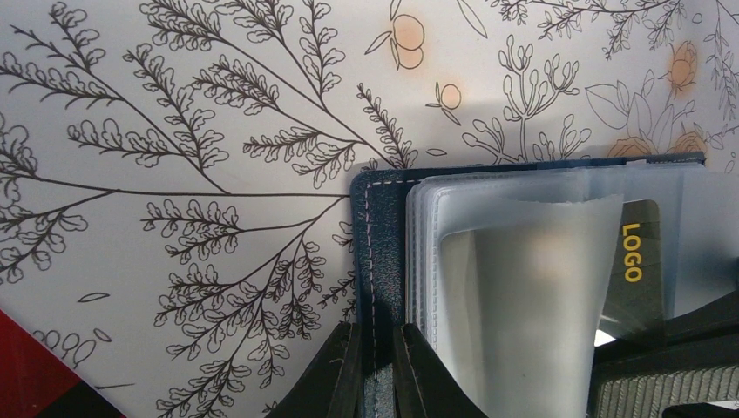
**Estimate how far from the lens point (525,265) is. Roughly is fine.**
97 mm

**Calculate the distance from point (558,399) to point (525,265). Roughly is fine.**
40 mm

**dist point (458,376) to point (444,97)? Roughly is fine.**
76 mm

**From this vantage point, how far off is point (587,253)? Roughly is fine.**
97 mm

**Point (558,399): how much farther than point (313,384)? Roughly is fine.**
39 mm

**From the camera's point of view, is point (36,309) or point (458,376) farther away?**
point (458,376)

